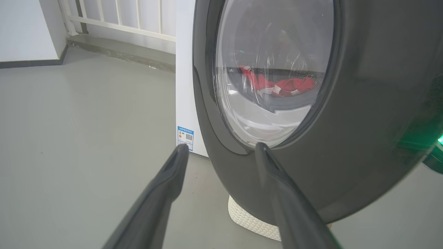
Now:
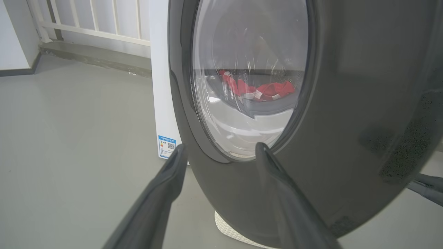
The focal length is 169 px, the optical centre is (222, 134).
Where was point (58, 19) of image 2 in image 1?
[84, 14]
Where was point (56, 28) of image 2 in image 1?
[82, 22]
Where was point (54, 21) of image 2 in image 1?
[80, 15]
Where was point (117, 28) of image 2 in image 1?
[139, 22]
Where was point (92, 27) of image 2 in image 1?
[116, 22]
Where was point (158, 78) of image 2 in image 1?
[181, 72]
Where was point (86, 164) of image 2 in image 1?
[110, 150]
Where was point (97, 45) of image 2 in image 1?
[120, 39]
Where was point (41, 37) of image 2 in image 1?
[68, 30]
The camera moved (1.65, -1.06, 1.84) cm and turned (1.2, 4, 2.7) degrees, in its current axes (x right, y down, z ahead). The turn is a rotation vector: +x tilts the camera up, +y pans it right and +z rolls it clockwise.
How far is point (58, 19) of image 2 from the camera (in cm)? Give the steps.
In image 1: (84, 14)
Lens distortion: too large to triangulate
Depth ≈ 116.7 cm
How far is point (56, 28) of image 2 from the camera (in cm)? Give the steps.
In image 1: (82, 22)
Lens distortion: too large to triangulate
Depth ≈ 120.8 cm
